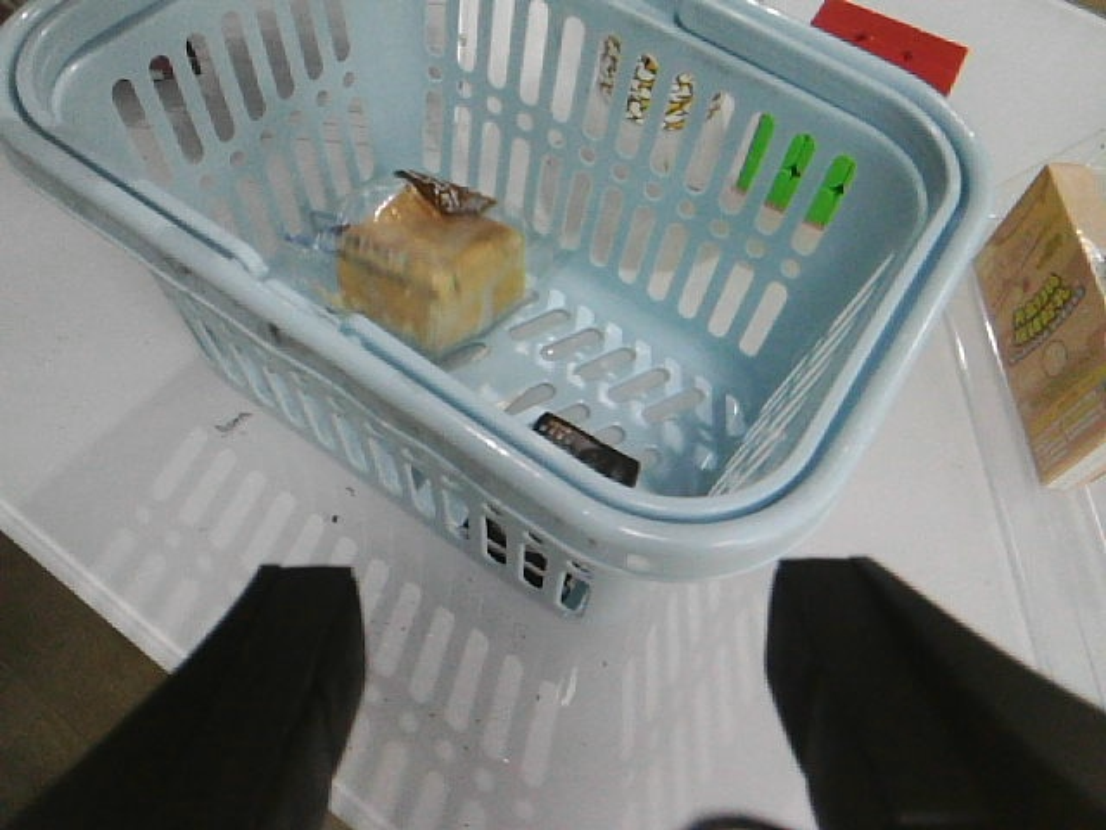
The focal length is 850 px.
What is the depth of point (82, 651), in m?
1.101
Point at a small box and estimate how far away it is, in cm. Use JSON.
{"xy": [1039, 268], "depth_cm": 46.3}
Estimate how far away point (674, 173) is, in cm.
39.6
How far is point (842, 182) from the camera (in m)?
0.366
